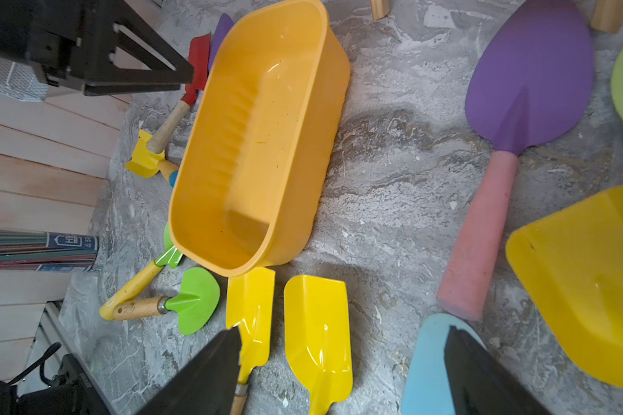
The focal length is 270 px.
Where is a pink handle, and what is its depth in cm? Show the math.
Position in the image: (462, 292)
Edges: (456, 315), (498, 151)
Apparent size = sqrt((498 - 456)**2 + (315 - 151)**2) = 169 px
Actual size ~ 10.6 cm
Depth = focal length * actual size / apparent size = 270 * 10.6 / 169 = 16.9 cm
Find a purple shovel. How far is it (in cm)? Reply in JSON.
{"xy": [530, 85], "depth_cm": 19.1}
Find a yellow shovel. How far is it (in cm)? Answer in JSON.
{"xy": [315, 297], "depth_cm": 23.3}
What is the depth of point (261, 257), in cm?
21.2
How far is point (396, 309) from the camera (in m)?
0.212
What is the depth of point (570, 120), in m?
0.179
